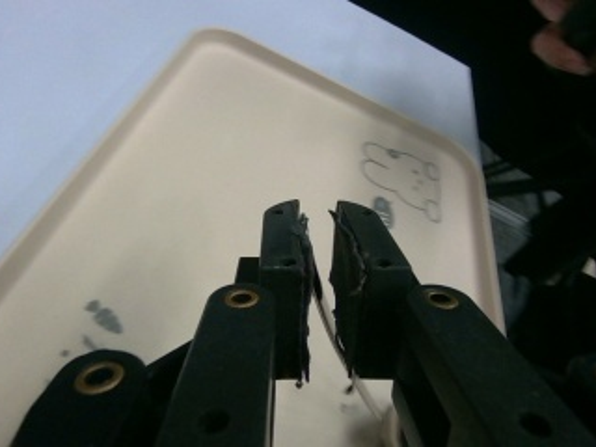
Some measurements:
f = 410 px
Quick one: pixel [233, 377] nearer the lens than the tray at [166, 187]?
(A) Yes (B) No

A

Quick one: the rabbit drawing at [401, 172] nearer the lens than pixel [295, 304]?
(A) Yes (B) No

B

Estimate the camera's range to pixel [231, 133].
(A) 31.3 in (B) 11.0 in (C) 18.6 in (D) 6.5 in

B

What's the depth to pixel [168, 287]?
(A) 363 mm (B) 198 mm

B

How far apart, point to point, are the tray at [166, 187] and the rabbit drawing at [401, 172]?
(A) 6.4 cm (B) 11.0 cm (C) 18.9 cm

C

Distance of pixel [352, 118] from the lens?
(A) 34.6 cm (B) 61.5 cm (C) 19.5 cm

A

